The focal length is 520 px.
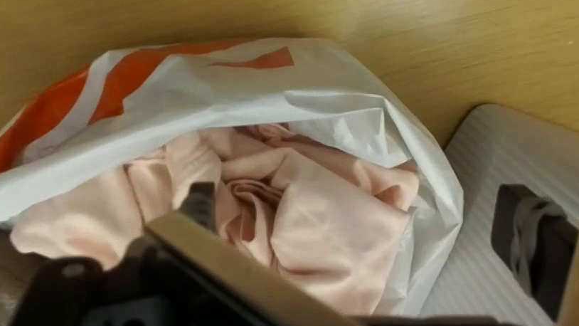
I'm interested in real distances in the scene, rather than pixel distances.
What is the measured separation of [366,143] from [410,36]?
127mm

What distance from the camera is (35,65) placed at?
298 mm

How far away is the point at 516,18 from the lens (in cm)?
34.4

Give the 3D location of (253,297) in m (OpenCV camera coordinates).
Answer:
(-0.006, 0.023, 0.090)

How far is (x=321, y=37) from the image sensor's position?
0.32m

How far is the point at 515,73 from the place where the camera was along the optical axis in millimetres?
364

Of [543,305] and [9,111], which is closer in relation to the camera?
[543,305]

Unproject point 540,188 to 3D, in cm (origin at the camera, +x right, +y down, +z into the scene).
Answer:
(12.8, 1.3, 27.6)

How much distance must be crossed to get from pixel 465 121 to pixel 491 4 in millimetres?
78

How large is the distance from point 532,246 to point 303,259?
12.1 centimetres

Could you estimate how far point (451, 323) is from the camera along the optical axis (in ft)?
0.32

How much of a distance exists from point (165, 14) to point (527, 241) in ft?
0.75

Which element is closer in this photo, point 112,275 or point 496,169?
point 112,275

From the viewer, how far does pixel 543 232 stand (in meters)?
0.14

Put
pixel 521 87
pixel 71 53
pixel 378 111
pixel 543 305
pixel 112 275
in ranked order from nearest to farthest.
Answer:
pixel 112 275 < pixel 543 305 < pixel 378 111 < pixel 71 53 < pixel 521 87

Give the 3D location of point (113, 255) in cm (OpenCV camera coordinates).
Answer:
(-9.0, 4.7, 26.5)

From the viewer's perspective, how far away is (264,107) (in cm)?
20.1

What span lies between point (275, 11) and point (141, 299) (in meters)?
0.23

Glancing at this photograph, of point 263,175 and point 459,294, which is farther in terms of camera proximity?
point 459,294

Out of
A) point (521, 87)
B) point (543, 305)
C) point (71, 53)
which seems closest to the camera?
point (543, 305)

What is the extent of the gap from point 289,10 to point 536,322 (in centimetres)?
20.8

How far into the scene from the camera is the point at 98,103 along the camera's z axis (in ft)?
0.94

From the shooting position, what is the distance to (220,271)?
0.319ft
